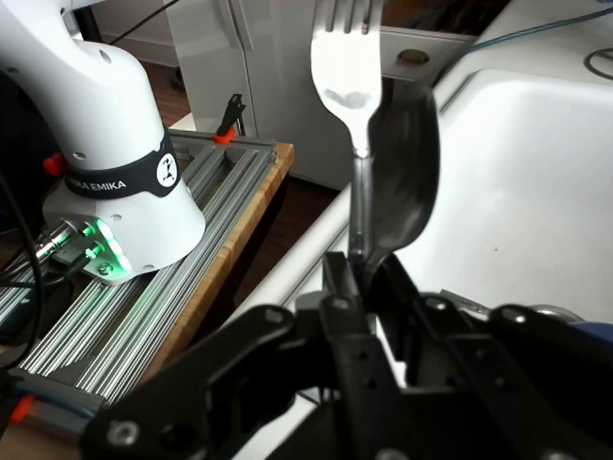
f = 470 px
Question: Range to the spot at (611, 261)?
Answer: 69.8 cm

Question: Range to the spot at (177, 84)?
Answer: 293.1 cm

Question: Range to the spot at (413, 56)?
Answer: 115.6 cm

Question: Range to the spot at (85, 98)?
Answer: 43.1 cm

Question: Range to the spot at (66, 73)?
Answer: 41.4 cm

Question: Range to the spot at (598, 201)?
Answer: 76.7 cm

